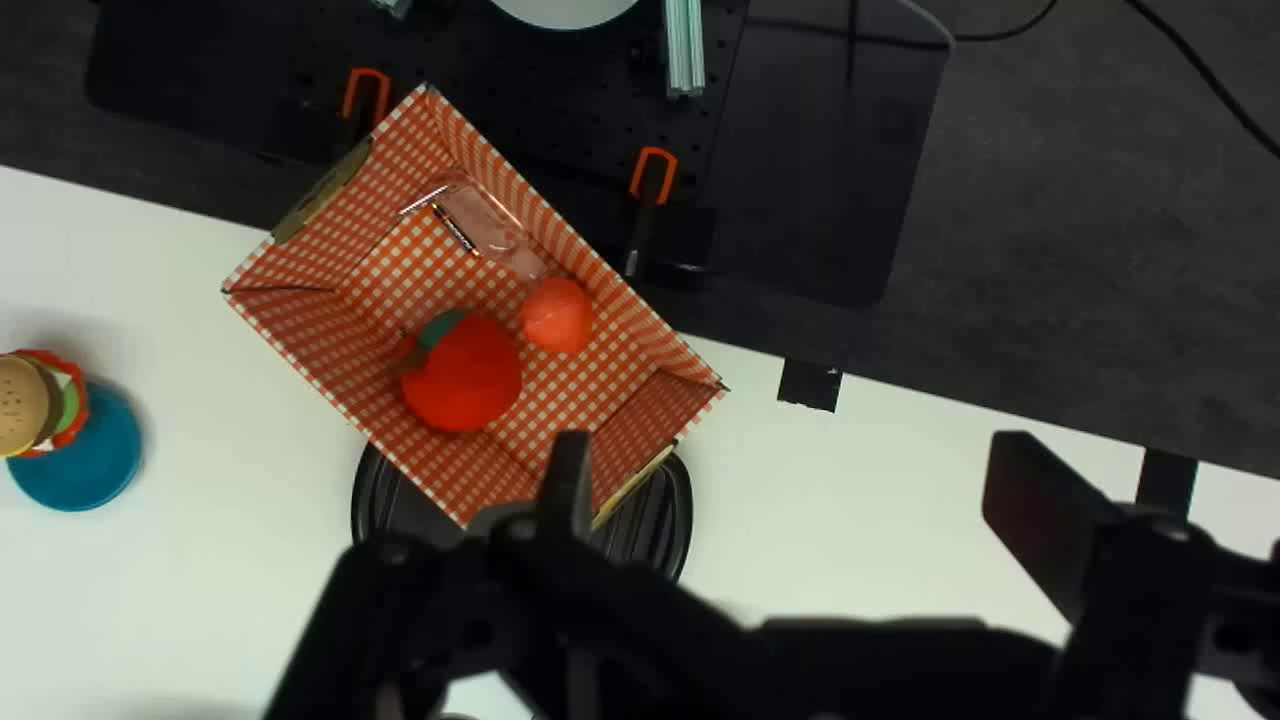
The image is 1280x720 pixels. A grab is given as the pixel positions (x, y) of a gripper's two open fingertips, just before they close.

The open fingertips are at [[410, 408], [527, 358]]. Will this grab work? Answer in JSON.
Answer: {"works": false, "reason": "blocked"}

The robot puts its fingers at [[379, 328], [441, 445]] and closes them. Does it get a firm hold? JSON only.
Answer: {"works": false, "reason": "slips"}

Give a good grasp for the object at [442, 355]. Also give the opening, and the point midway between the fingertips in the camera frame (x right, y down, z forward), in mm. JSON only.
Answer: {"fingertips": [[428, 313], [496, 427]], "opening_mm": 90, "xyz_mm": [-123, 7, 502]}

